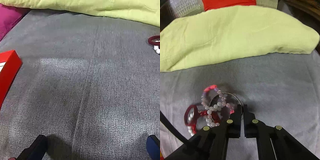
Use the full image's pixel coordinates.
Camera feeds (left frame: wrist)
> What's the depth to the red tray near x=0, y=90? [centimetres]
14 centimetres
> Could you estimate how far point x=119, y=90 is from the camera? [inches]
5 inches
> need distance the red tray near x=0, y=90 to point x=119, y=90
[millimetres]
159 millimetres
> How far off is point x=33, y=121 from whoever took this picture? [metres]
0.12 metres
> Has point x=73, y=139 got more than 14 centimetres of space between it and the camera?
nope
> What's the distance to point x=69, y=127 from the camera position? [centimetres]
11 centimetres
